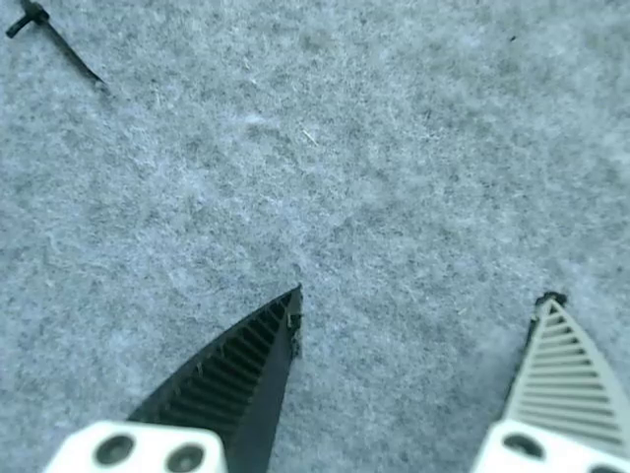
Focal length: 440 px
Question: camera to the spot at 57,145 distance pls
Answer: About 14.1 centimetres.

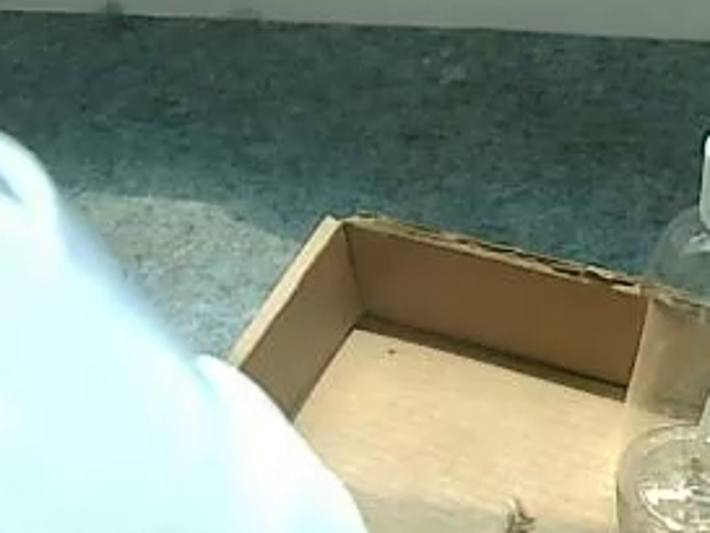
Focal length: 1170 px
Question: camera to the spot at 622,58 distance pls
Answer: About 47.0 centimetres.

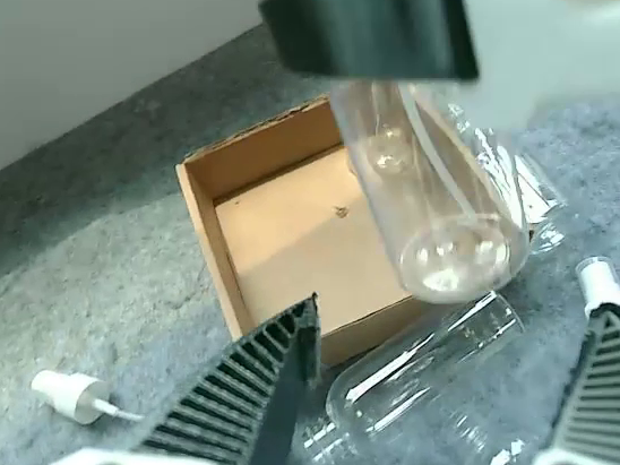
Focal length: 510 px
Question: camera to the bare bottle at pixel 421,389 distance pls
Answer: About 25.4 centimetres.

